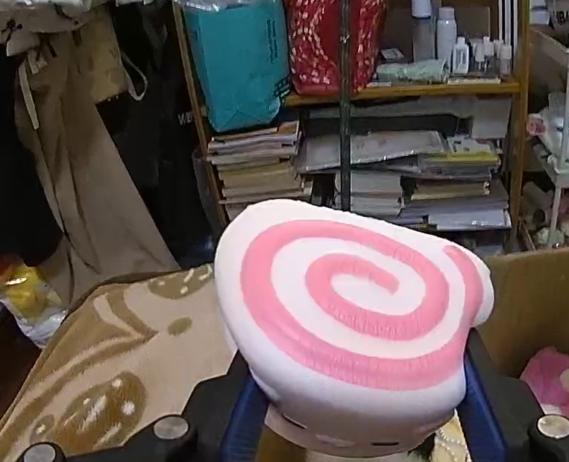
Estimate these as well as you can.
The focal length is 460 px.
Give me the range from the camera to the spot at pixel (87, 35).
32.5 in
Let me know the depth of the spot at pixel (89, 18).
31.9 in
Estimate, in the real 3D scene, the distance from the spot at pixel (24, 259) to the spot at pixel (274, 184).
22.3 in
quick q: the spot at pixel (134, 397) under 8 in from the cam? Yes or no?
no
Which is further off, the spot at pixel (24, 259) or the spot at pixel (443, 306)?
the spot at pixel (24, 259)
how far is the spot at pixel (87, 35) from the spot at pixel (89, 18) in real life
1.4 in
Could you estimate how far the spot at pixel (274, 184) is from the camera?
38.5 in
